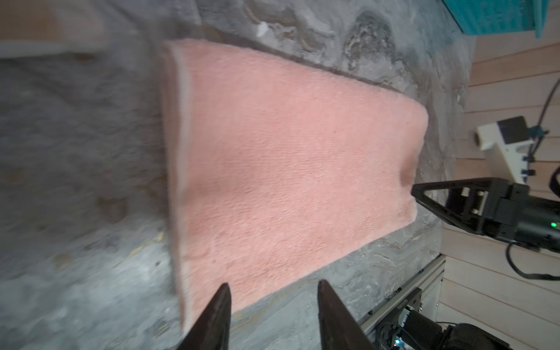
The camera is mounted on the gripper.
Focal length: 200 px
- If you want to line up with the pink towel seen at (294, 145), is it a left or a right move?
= right
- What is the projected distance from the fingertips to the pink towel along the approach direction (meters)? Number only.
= 0.094
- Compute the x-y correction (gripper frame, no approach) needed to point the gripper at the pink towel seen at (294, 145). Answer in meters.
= right: 0.018 and up: 0.040
